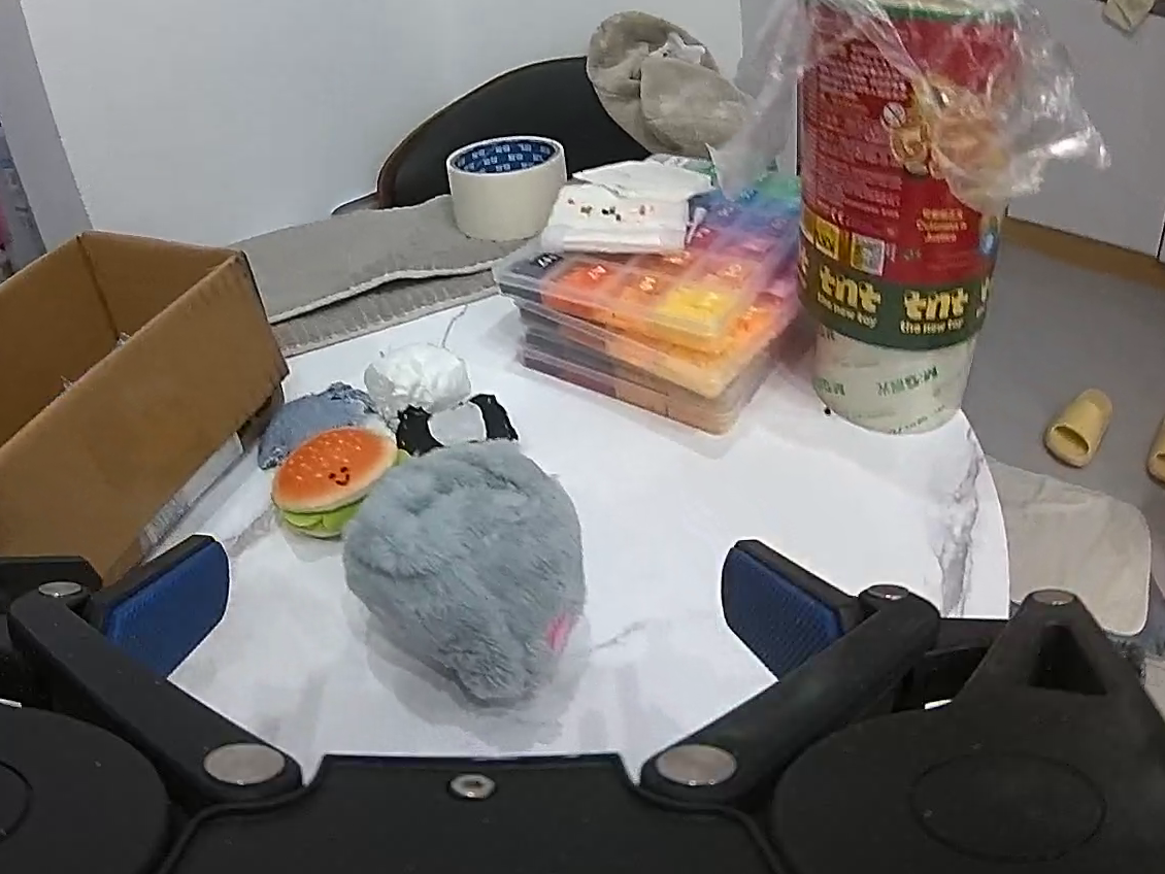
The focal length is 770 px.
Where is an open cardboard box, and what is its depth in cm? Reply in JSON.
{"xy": [71, 391], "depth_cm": 28.6}
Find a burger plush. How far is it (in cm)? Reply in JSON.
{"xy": [334, 478], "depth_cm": 32.1}
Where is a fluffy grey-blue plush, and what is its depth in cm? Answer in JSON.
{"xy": [468, 571], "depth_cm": 23.1}
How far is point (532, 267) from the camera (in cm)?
39.3
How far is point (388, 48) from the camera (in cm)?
101.8
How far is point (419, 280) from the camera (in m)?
0.505
